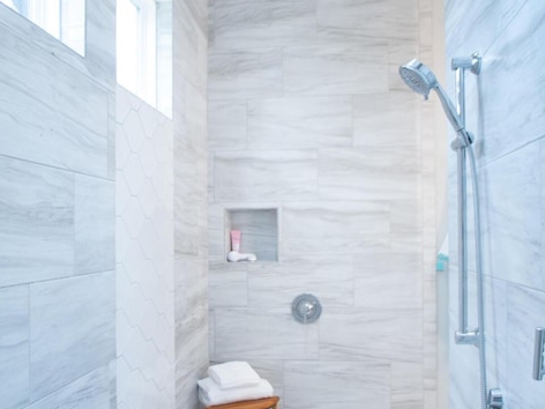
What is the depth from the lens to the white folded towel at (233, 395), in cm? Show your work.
Opposite edges: (197, 395), (270, 384)
Actual size across the view ≈ 34.6 cm
Size in pixels = sqrt((270 - 197)^2 + (395 - 384)^2) = 74 px
Focal length ≈ 520 px
Distance = focal length * actual size / size in pixels = 520 * 34.6 / 74 = 243.1 cm
